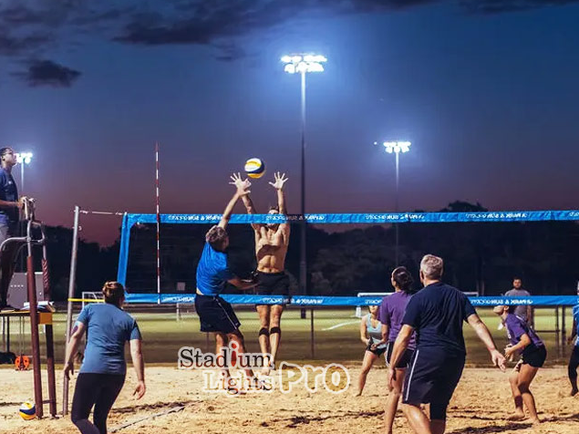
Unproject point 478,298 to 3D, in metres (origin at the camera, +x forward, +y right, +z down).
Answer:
(14.25, 2.44, 1.06)

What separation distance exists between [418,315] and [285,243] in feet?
21.5

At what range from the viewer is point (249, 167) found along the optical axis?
14928 mm

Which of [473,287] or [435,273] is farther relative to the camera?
[473,287]

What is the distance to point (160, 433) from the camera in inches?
432

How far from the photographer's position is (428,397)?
28.1ft

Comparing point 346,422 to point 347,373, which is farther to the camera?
point 347,373

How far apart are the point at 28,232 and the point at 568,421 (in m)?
6.20

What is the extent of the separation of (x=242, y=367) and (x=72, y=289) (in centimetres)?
240

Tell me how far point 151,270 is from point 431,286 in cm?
1613

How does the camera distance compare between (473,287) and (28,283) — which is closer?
(28,283)

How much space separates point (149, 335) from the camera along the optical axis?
1269 inches

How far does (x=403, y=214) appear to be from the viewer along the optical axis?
14.2 m

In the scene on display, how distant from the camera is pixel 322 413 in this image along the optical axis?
12.4m

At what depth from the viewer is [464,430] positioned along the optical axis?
11283mm

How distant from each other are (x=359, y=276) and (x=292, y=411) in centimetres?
4494

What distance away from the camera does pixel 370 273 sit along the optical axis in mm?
57308

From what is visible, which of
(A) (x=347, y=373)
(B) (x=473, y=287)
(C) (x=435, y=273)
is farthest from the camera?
(B) (x=473, y=287)

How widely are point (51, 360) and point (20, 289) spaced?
1.47 metres

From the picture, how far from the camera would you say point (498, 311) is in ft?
39.9

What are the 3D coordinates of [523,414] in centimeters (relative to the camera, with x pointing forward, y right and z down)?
(1201, 255, 215)

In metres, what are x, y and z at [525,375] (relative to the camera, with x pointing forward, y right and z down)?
(11.74, 2.52, 1.69)

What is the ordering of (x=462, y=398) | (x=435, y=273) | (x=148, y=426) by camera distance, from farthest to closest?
(x=462, y=398) > (x=148, y=426) > (x=435, y=273)
